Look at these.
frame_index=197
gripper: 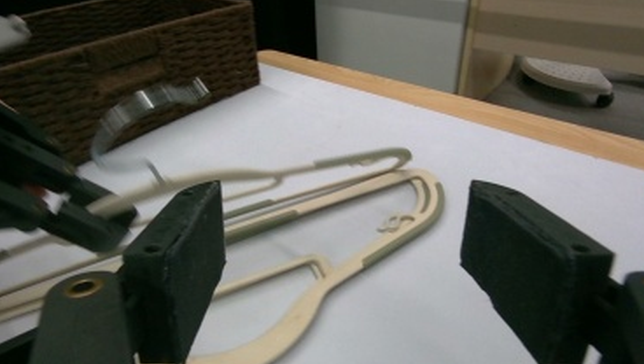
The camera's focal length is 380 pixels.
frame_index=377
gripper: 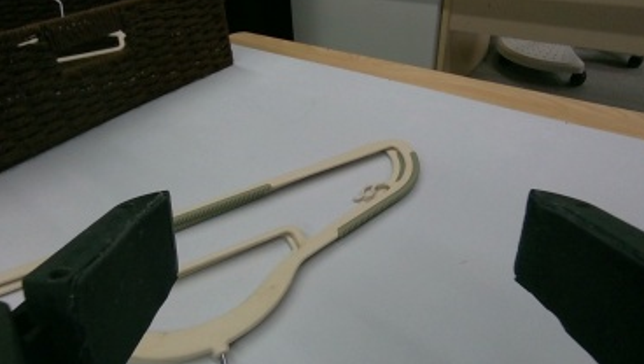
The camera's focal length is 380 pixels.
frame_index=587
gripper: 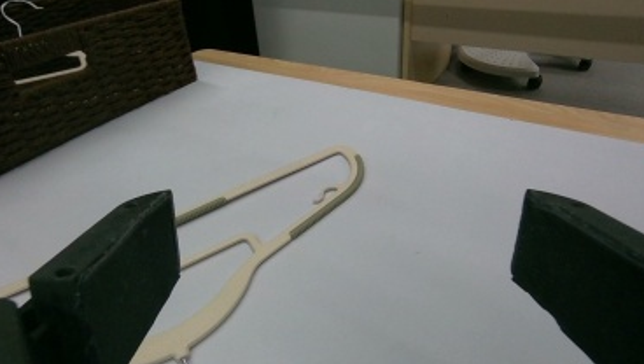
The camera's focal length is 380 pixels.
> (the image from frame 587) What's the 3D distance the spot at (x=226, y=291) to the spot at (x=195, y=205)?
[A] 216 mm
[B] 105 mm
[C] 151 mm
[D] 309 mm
[B]
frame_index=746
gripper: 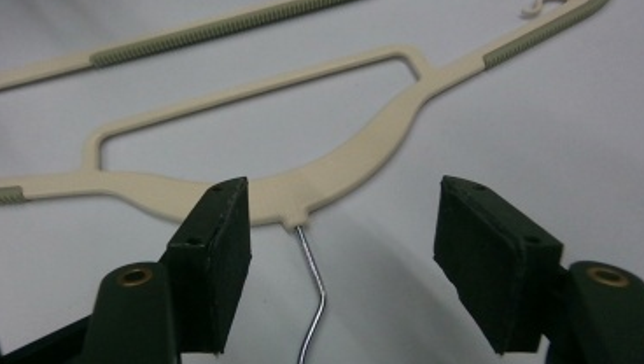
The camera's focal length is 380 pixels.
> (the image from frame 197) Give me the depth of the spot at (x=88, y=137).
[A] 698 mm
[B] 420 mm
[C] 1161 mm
[B]
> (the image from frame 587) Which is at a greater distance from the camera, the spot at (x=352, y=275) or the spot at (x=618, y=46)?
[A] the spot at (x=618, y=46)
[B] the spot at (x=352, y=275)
[A]
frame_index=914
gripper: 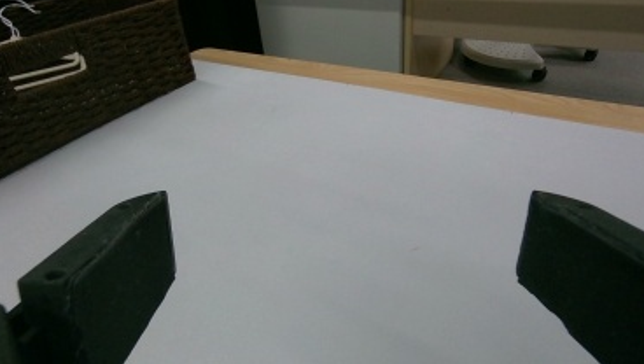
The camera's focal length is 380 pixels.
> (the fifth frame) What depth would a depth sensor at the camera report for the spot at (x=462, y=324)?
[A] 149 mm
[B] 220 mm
[B]
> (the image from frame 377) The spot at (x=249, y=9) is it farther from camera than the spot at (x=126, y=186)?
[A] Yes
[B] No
[A]
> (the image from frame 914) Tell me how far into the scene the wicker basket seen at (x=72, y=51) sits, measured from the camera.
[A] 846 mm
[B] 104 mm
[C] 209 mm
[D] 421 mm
[D]
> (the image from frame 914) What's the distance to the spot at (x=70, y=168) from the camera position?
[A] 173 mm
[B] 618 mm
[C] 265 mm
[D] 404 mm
[D]
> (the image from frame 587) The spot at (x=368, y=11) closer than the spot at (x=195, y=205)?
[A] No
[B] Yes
[A]
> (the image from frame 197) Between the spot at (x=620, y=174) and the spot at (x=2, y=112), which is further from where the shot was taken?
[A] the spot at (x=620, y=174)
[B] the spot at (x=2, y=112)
[A]
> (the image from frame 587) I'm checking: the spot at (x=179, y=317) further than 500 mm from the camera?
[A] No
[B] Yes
[A]
